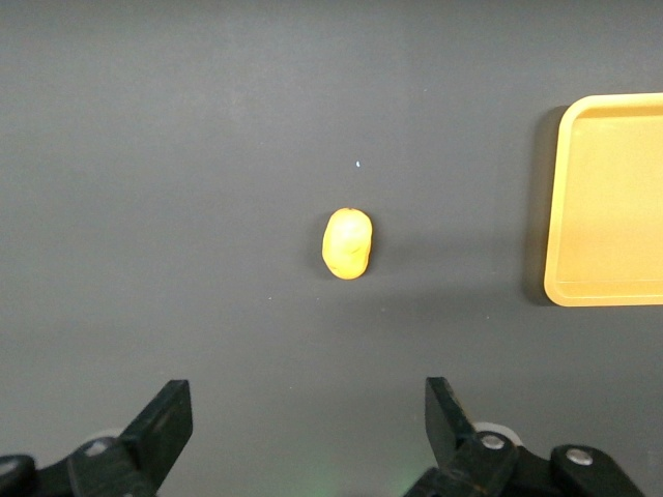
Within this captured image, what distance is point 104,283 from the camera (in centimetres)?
56.9

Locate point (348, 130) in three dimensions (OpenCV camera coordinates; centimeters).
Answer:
(1.8, -15.5, 50.8)

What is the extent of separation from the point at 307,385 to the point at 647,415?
515 mm

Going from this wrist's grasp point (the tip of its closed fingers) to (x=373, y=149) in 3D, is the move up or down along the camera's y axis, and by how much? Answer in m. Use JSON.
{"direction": "up", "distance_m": 0.194}

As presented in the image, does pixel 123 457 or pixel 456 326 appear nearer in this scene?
pixel 123 457

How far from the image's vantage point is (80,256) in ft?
1.837

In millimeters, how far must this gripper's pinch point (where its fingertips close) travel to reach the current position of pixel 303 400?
474

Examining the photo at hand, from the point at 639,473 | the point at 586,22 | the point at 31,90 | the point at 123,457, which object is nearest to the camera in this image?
the point at 123,457

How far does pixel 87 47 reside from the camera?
1.612ft

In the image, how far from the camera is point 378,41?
0.481 meters

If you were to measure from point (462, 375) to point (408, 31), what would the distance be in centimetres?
47.1

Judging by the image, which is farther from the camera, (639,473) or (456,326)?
(639,473)

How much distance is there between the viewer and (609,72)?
1.583 ft

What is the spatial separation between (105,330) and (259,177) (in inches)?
12.90

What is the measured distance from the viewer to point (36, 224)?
55.0 centimetres

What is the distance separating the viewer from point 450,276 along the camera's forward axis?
21.78 inches

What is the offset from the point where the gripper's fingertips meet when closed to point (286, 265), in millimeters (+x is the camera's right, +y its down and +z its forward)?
(-56, -45, 392)

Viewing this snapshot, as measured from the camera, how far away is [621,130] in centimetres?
49.5

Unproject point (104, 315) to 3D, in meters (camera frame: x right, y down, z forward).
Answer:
(-0.337, 0.091, 0.582)

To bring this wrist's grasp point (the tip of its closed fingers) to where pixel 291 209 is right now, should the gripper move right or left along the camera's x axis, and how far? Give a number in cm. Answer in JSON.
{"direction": "left", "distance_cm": 4.7}

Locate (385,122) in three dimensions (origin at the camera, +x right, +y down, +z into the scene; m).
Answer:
(0.064, -0.164, 0.505)

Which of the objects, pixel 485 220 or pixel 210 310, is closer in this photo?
pixel 485 220

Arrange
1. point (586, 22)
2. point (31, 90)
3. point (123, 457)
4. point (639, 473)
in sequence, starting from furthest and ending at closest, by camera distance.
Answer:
point (639, 473)
point (31, 90)
point (586, 22)
point (123, 457)

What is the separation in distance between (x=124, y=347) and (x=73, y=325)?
8.1 centimetres

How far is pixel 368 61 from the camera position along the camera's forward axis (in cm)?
48.7

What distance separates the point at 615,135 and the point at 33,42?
73.0 cm

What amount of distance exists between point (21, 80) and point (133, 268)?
0.891ft
